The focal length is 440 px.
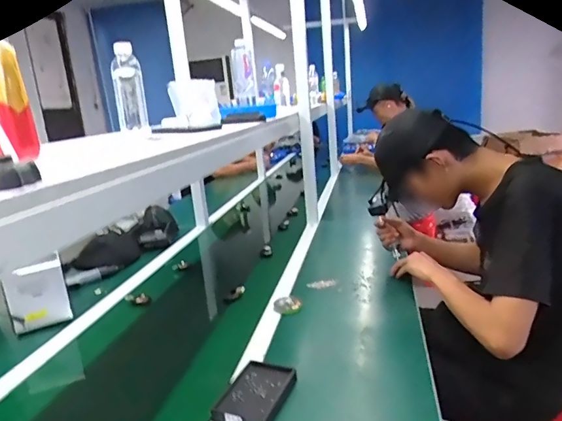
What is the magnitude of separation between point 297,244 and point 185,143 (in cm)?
69.9

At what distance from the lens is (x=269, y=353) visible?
85.2 cm

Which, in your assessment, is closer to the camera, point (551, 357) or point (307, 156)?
point (551, 357)

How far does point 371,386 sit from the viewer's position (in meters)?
0.744

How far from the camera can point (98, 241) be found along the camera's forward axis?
4.483 ft

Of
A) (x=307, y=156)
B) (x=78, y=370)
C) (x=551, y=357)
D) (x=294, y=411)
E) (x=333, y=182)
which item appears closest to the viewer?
(x=294, y=411)

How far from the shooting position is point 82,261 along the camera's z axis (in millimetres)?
1331

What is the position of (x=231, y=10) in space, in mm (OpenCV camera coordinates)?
(-290, -1181, 2620)

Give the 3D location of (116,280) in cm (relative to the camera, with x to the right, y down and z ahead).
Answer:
(-49.2, 20.8, 132.5)

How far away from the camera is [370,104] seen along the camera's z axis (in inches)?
111.49

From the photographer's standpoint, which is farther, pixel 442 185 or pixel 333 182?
pixel 333 182

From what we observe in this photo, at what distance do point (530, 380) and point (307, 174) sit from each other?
93.6cm

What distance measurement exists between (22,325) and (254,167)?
6.284 feet

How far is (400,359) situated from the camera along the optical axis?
2.619 feet

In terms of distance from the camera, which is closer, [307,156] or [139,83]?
[139,83]

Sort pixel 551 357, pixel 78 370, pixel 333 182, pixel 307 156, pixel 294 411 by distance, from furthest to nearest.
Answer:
1. pixel 333 182
2. pixel 307 156
3. pixel 78 370
4. pixel 551 357
5. pixel 294 411

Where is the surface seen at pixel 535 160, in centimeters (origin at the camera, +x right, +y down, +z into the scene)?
(51.9, -10.2, 90.4)

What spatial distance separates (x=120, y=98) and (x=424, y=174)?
75.6 centimetres

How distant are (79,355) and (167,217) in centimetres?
71.4

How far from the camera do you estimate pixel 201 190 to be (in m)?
1.782

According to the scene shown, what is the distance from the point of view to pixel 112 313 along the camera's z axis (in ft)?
3.687

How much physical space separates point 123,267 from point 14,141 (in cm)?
83.3

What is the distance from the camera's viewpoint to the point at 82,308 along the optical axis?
1288 mm
